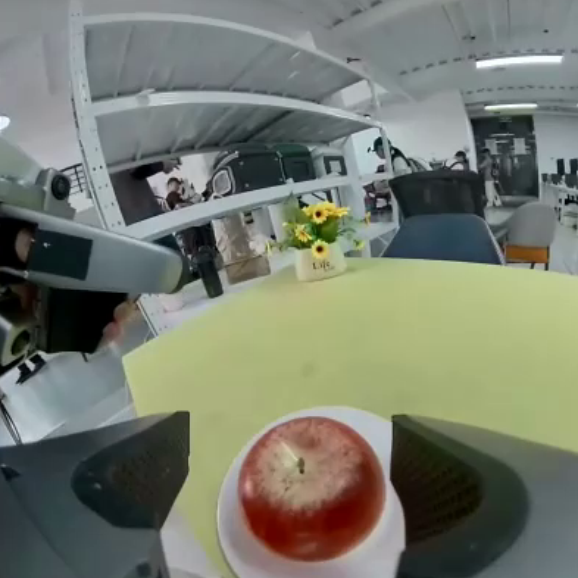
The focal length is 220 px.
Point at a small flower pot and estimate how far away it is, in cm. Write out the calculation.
Pixel: (311, 268)
Opposite edges: (296, 266), (345, 257)
Apparent span = √((345 − 296)² + (266 − 257)²) = 50 px
Real span ≈ 11.5 cm
Distance = focal length × real span / apparent span = 220 × 11.5 / 50 = 50.6 cm
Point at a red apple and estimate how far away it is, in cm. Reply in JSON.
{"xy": [311, 481], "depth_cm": 8.4}
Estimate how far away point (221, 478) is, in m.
0.162
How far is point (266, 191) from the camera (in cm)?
86.7
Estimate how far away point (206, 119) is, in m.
0.795
